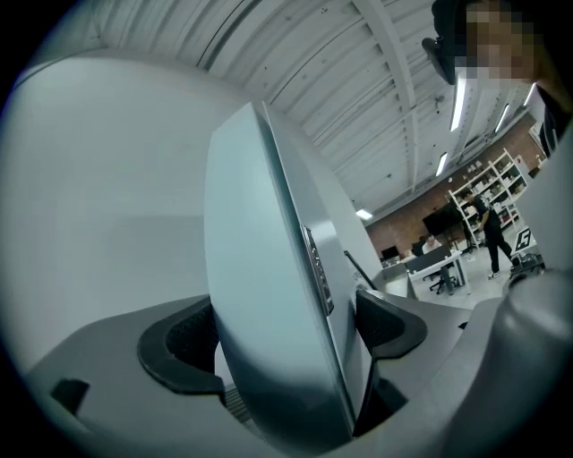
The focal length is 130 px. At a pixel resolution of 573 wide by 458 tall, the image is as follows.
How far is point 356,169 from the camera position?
2.244 m

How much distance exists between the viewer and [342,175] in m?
2.324

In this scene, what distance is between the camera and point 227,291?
6.9 cm

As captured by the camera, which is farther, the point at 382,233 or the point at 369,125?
the point at 382,233

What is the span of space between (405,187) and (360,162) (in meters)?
2.880

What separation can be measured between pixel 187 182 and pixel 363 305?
271 millimetres

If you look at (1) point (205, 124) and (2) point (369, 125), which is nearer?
(1) point (205, 124)

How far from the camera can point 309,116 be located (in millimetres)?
1212

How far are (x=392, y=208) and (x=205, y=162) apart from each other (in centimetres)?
559.4

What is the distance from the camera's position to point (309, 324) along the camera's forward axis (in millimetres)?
49

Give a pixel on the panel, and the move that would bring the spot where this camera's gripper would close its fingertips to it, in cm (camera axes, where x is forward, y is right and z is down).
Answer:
(277, 295), offset (-5.2, -1.3, -2.3)

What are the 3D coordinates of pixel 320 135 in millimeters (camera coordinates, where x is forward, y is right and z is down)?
(1471, 402, -1168)

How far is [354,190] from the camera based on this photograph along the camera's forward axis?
291.7 cm

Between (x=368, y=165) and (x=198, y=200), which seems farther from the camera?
(x=368, y=165)

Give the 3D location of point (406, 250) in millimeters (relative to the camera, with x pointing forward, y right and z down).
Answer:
(3802, 4112, 746)

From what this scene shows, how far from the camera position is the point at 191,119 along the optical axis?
25.0 cm

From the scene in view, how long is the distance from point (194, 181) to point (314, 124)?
1.653 meters

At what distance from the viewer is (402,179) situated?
117.06 inches
